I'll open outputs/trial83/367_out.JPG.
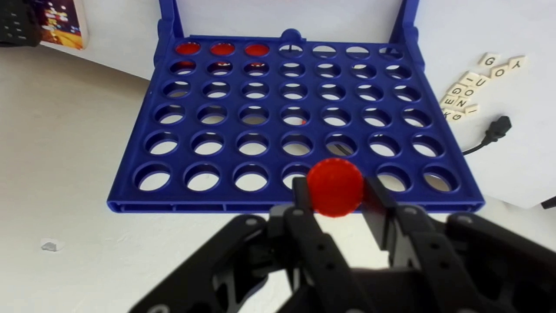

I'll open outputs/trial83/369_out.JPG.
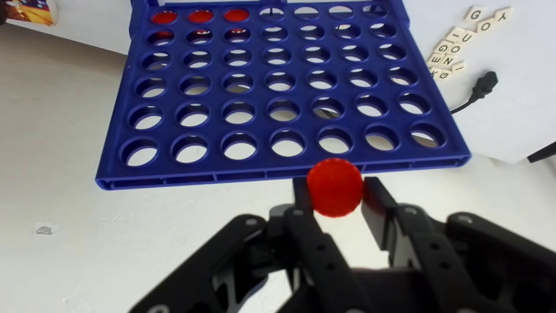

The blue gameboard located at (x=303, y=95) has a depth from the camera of 10.0 inches.
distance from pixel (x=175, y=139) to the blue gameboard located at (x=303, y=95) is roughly 4.1 inches
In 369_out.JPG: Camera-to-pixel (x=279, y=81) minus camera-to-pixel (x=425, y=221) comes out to 5.8 inches.
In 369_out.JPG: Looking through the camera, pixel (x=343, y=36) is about 12.4 inches away.
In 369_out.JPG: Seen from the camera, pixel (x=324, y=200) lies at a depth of 6.7 inches.
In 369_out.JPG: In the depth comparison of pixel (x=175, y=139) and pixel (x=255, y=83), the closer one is pixel (x=175, y=139).
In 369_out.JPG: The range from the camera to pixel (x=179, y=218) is 15.2 inches.
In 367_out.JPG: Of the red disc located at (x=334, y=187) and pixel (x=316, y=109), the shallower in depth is the red disc located at (x=334, y=187).
